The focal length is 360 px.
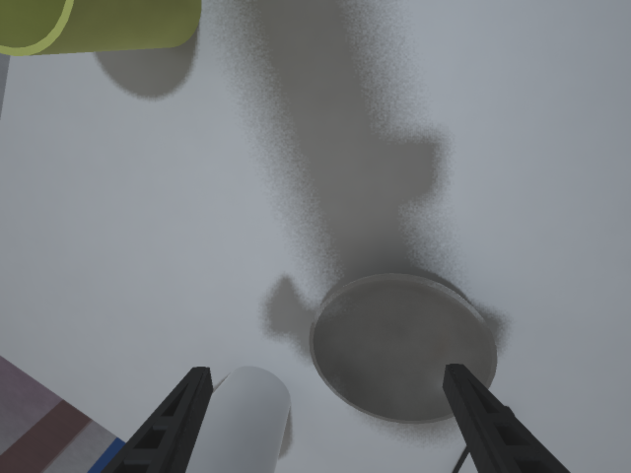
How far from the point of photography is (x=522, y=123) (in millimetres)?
197

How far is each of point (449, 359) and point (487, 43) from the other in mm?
200

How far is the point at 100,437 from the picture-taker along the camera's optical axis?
187.2cm

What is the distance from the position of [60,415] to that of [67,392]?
1.712 meters

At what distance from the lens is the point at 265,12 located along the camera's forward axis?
0.207 meters

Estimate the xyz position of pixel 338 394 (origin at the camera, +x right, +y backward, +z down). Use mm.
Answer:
(17, -260, 115)

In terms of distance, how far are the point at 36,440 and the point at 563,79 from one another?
2175 mm

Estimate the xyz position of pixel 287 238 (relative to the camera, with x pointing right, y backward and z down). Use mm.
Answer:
(-21, -261, 2)

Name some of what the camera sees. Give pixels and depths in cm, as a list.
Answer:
- cup (243, 425): 25.9 cm
- bowl (398, 346): 26.7 cm

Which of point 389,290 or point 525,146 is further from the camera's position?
point 389,290

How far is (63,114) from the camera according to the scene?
26.8cm

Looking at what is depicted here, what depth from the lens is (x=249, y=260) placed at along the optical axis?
0.907 feet

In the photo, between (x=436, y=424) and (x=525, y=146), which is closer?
(x=525, y=146)

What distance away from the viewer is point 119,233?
0.979ft

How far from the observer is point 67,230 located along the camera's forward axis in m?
0.312

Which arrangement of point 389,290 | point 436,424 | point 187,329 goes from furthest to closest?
point 187,329, point 436,424, point 389,290

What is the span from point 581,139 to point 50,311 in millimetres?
462

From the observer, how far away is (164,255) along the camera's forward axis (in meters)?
0.296
